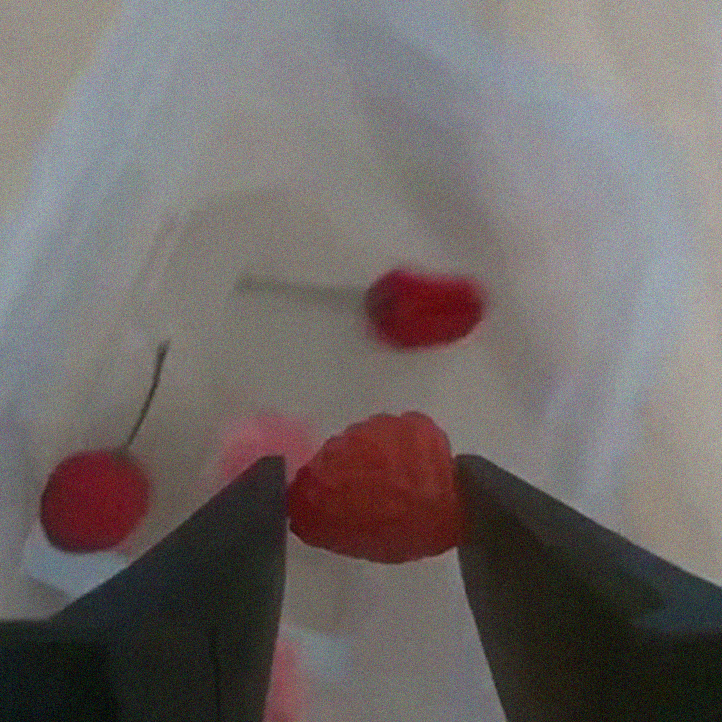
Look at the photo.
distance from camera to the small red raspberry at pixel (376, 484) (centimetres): 9.5
